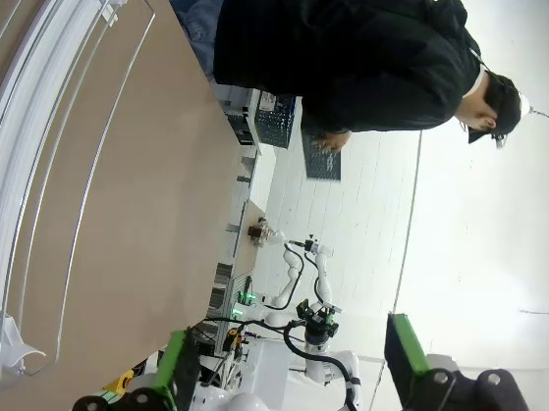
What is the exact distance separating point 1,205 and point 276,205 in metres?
4.68

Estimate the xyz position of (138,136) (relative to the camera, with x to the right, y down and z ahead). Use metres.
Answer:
(-0.197, -0.102, 0.486)

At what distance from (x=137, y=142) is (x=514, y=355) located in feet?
17.87

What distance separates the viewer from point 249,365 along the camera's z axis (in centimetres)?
272.8

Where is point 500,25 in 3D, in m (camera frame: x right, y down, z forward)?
(3.737, -3.120, 4.583)

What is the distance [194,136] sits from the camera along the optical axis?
72.1 cm

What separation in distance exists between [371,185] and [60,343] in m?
4.77

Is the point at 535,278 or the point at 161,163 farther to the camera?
the point at 535,278

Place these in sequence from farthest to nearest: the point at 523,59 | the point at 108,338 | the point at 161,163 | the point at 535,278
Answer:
the point at 523,59 > the point at 535,278 > the point at 161,163 > the point at 108,338

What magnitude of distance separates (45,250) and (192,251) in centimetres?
55.1

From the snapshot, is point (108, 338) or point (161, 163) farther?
point (161, 163)

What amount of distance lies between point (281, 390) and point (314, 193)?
291.7cm

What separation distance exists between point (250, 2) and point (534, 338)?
5.43m

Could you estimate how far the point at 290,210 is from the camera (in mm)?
4879

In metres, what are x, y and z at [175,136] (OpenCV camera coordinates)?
(-0.178, -0.125, 0.617)

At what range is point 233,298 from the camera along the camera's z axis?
8.968ft

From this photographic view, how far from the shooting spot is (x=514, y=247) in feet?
13.87

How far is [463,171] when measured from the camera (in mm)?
4608

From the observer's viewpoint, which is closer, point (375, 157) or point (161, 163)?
point (161, 163)

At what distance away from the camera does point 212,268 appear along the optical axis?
3.672 ft

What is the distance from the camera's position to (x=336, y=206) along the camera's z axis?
15.867 feet

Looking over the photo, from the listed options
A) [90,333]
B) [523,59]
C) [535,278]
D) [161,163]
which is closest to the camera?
[90,333]

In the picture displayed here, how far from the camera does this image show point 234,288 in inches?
109.60
